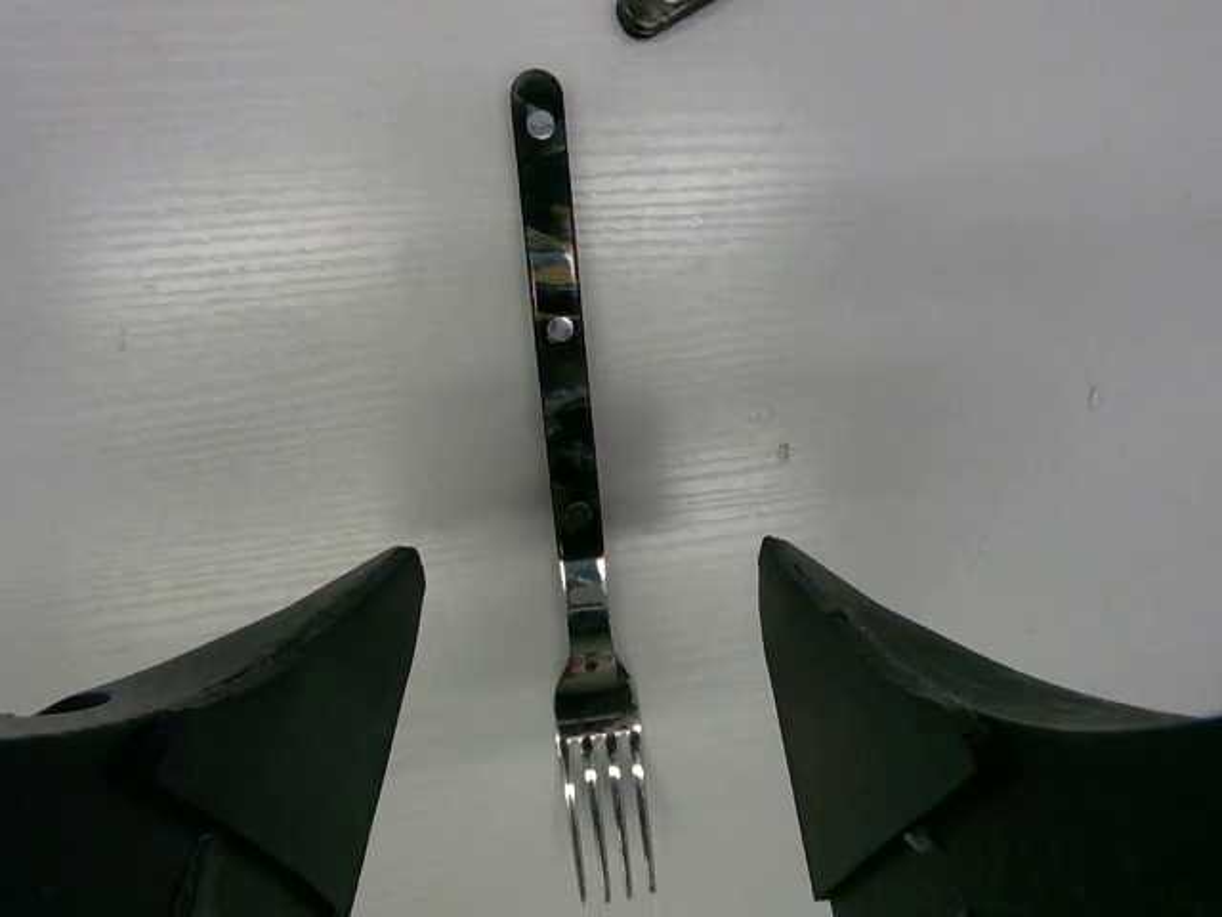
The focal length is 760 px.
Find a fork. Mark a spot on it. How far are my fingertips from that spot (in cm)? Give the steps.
Where the fingertips would meet: at (588, 561), depth ≈ 14.9 cm
Fork: at (600, 736), depth ≈ 21.5 cm
Ahead = object depth - fingertip depth = 21.5 - 14.9 = 6.6 cm
Right of the fingertips ≈ 0.1 cm
Down from the fingertips ≈ 5.8 cm
Total distance = sqrt(ahead^2 + right^2 + down^2) = sqrt(6.6^2 + 0.1^2 + 5.8^2) = 8.8 cm
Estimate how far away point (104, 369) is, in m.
0.177
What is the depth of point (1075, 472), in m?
0.217
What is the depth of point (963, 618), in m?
0.223
